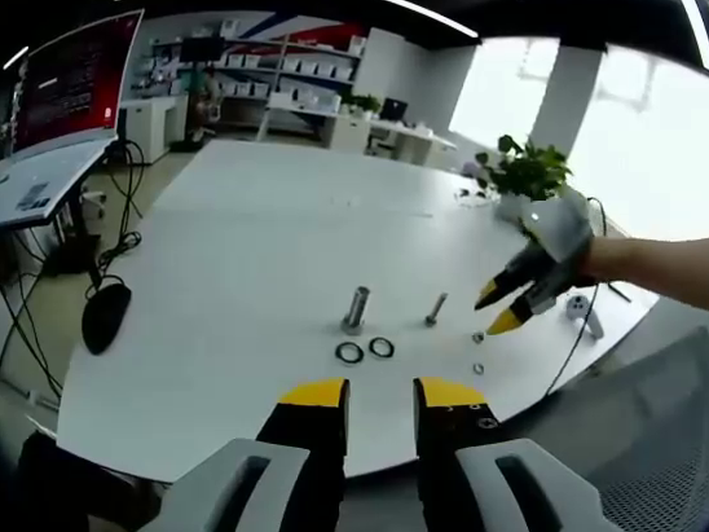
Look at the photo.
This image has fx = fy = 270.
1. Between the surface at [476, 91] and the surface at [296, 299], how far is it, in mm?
4397 millimetres
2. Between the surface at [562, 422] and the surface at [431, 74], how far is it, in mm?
5865 millimetres
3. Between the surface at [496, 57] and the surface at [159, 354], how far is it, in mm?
4659 millimetres
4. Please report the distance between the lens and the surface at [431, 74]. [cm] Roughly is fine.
434 centimetres
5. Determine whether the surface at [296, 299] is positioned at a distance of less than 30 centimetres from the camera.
No
